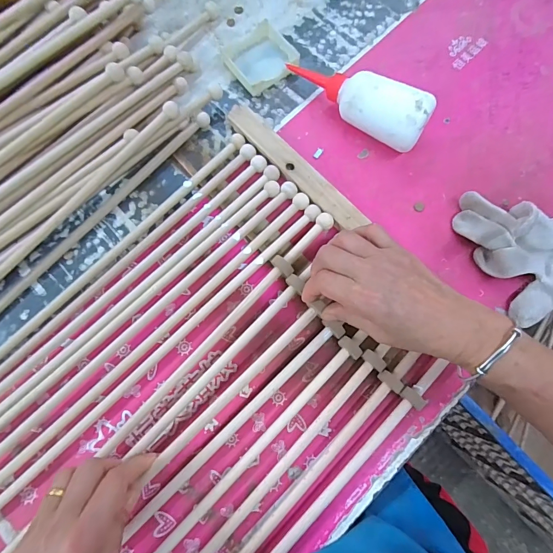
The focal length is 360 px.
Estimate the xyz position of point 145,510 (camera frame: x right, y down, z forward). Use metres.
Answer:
(-0.123, 0.220, 0.335)

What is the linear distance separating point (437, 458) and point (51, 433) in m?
0.922

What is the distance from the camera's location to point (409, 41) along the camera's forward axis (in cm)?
45.6

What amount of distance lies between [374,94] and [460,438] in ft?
2.596

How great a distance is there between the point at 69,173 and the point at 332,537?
1.532ft

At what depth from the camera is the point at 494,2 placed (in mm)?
471

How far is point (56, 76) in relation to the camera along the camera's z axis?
0.401 metres

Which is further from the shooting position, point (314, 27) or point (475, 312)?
point (314, 27)

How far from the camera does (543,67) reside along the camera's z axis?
448 millimetres

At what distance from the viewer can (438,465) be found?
0.926m

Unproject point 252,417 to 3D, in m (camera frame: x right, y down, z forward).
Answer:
(-0.024, 0.142, 0.360)

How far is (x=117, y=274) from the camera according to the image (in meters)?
0.393

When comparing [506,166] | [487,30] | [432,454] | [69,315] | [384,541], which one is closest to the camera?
[384,541]

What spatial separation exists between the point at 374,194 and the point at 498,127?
177 mm

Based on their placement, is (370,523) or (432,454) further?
(432,454)

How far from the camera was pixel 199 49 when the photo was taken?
1.512 feet

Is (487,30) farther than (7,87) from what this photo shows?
Yes

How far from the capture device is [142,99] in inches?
16.40

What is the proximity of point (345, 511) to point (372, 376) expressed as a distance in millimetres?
128

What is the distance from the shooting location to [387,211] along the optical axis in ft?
1.349

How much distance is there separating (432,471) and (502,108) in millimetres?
871

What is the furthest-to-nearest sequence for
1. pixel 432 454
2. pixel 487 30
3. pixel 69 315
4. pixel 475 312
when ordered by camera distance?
pixel 432 454
pixel 487 30
pixel 69 315
pixel 475 312

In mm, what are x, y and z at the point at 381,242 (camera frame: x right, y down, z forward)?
(94, -31, 321)
